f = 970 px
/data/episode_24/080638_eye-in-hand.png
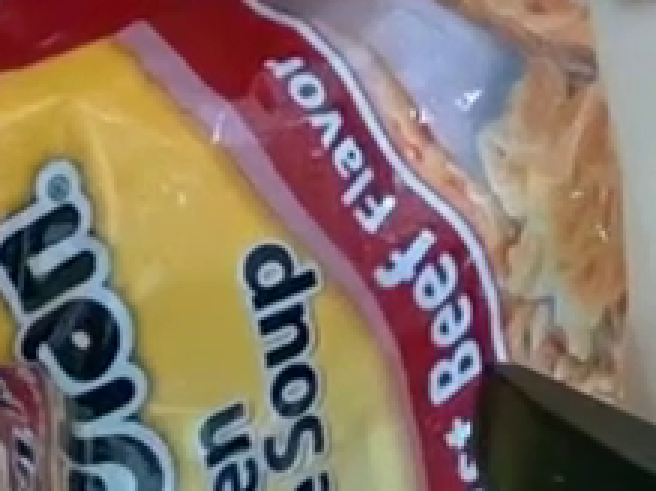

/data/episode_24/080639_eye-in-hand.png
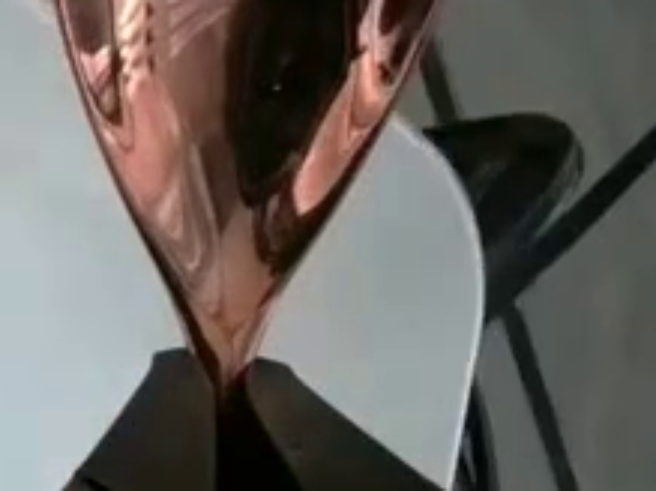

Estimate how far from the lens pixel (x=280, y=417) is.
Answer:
Approx. 89 mm.
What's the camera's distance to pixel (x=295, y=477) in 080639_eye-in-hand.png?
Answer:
Approx. 77 mm.
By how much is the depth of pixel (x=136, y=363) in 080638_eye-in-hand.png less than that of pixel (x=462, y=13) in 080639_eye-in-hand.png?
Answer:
1906 mm.
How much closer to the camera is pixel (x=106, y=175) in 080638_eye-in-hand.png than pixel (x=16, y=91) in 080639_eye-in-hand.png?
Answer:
78 mm.
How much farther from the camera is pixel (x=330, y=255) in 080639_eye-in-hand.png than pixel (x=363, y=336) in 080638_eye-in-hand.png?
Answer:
55 mm.
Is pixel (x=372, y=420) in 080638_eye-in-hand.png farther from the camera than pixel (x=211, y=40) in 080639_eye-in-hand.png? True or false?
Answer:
True.
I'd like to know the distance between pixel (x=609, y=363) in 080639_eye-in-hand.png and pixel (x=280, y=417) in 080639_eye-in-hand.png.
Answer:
Approx. 2385 mm.
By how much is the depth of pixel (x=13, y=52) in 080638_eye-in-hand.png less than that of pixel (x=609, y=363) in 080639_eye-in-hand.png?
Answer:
2270 mm.
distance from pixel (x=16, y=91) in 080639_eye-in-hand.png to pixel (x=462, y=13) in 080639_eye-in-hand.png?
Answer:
Approx. 1907 mm.
